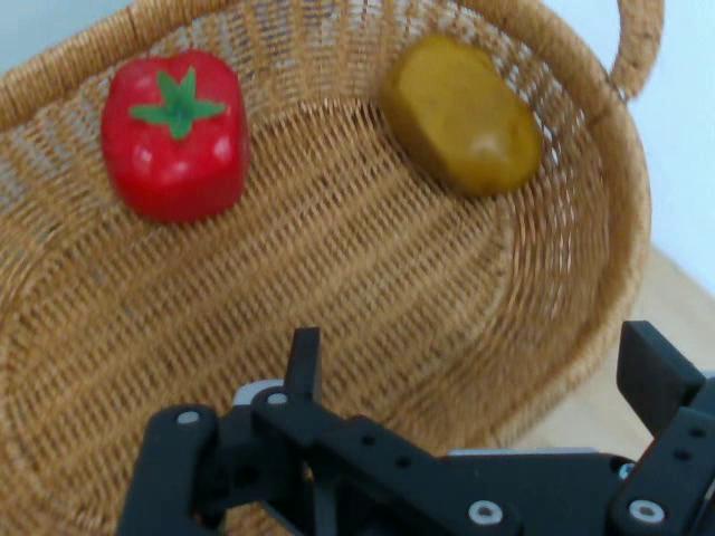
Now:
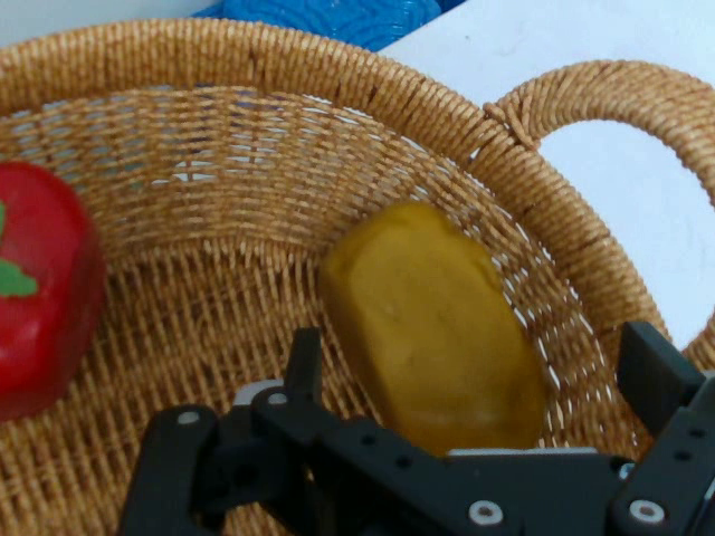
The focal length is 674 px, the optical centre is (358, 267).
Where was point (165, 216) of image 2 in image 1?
[272, 91]
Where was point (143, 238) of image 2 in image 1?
[261, 108]
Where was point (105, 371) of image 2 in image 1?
[260, 187]
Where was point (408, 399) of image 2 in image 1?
[450, 146]
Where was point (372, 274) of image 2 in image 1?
[413, 80]
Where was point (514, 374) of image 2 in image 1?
[514, 118]
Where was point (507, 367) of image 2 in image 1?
[509, 114]
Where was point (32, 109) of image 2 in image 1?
[186, 25]
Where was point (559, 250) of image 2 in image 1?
[530, 40]
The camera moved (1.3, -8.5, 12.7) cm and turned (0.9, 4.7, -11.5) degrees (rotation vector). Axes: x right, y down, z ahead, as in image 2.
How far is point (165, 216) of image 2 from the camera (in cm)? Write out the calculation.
Match in image 1: (272, 91)
Lens distortion: small
Corrected for the turn = (272, 91) rotated by (-0.9, -4.7, 11.5) degrees = (252, 81)
Disparity in y = 81 − 216 = -135 px
Pixels from centre = 81 − 267 = -186 px
Depth = (focal length × move down − pixels from centre × move ahead) ÷ disparity = (674 × (-8.5) − (-186) × 12.7) ÷ (-135) = (-5729 − (-2362.2)) ÷ (-135) = -3366.8 ÷ (-135) = 24.9 cm
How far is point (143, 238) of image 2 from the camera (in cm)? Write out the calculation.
Match in image 1: (261, 108)
Lens distortion: small
Corrected for the turn = (261, 108) rotated by (-0.9, -4.7, 11.5) degrees = (238, 95)
Disparity in y = 95 − 238 = -143 px
Pixels from centre = 95 − 267 = -172 px
Depth = (focal length × move down − pixels from centre × move ahead) ÷ disparity = (674 × (-8.5) − (-172) × 12.7) ÷ (-143) = (-5729 − (-2184.4)) ÷ (-143) = -3544.6 ÷ (-143) = 24.8 cm
